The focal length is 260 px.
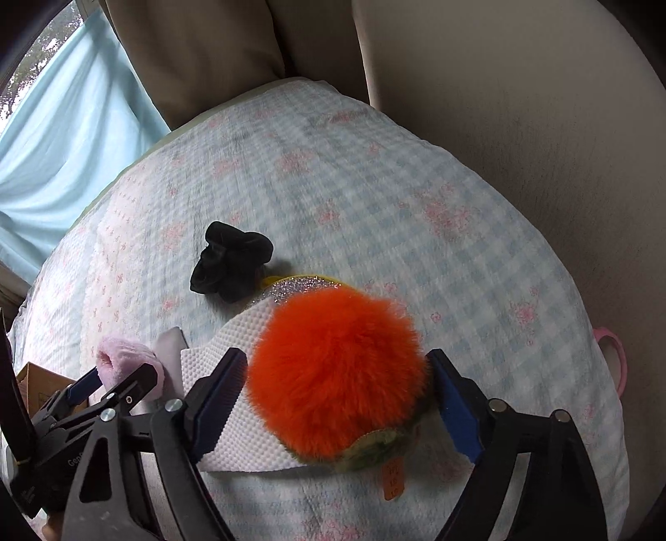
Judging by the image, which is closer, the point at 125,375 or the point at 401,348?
the point at 401,348

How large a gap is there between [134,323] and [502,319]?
335mm

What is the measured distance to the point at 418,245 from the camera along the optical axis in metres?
0.18

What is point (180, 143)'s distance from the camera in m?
0.40

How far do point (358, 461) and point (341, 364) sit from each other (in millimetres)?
34

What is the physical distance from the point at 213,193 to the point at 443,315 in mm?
279

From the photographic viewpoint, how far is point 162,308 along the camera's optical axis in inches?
8.27

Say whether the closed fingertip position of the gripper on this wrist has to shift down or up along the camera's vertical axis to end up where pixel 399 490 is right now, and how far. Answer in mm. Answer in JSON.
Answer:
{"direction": "down", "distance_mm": 79}

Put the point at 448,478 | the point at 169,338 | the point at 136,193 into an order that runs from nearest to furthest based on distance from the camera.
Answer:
the point at 448,478, the point at 169,338, the point at 136,193

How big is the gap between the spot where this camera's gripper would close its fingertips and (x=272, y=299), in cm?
5.1

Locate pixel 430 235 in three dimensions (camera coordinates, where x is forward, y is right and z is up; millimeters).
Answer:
(177, 70, 37)

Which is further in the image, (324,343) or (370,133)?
(370,133)

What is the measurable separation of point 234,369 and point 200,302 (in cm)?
12.9

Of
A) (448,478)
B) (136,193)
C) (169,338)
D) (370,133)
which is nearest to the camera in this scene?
(448,478)

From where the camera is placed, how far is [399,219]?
190mm

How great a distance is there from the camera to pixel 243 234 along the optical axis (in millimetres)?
168

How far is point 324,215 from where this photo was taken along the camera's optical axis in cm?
21.0

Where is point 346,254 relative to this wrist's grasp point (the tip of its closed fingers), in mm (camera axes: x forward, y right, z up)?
(59, 8, 59)

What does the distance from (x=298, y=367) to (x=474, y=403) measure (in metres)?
0.06

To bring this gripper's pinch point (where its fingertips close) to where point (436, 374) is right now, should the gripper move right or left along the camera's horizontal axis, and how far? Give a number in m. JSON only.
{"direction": "right", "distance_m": 0.040}

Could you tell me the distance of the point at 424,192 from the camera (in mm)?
193

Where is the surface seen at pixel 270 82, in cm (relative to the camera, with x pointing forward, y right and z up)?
(49.4, -16.8, 52.8)

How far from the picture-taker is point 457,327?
5.73 inches

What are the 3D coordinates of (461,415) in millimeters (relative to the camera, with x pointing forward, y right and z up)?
(70, 43, -44)

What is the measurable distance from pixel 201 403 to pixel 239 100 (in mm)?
615

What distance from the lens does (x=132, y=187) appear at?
373 millimetres
